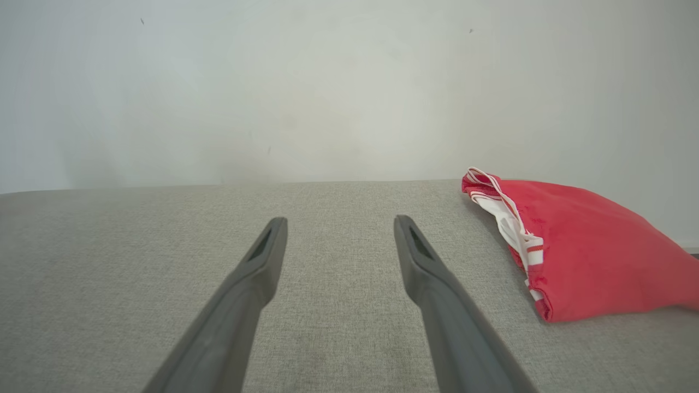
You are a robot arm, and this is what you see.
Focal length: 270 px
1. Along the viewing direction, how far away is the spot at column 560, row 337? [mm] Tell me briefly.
Roughly 174 mm.
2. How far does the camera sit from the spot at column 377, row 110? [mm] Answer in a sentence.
I'd estimate 514 mm.
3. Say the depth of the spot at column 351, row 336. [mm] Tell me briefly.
Somewhere near 178 mm.
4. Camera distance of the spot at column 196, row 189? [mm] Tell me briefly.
Approximately 392 mm.
